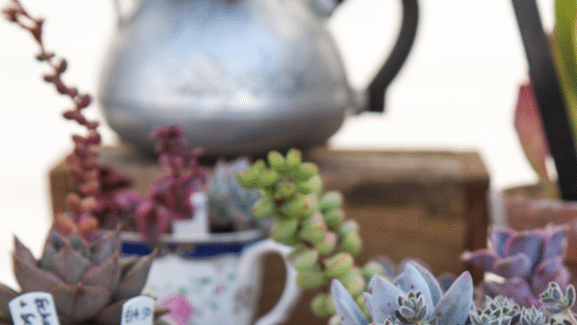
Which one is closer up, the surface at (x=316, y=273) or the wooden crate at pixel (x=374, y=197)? The surface at (x=316, y=273)
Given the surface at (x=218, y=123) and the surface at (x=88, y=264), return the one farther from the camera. The surface at (x=218, y=123)
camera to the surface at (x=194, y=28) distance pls 78.6 cm
